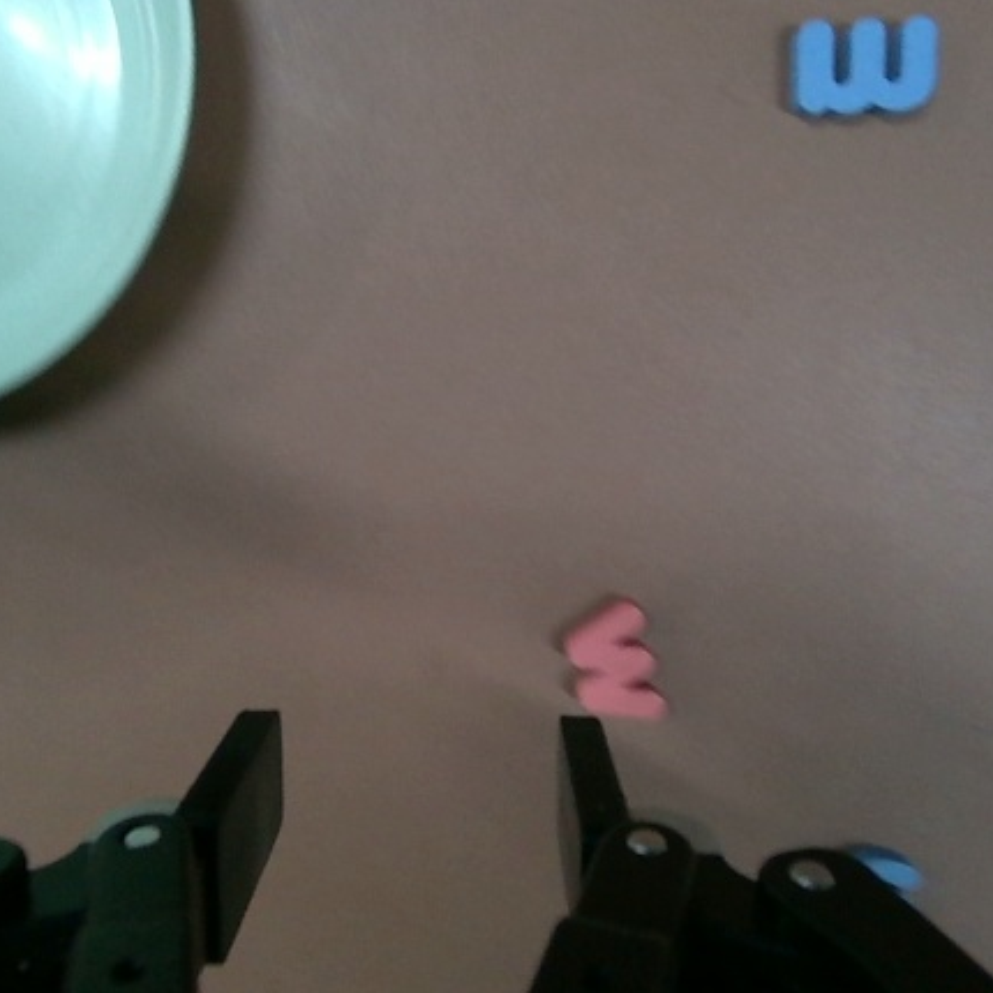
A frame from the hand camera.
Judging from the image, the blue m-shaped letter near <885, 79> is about 38 millimetres long.
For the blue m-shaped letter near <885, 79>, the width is 24 millimetres.
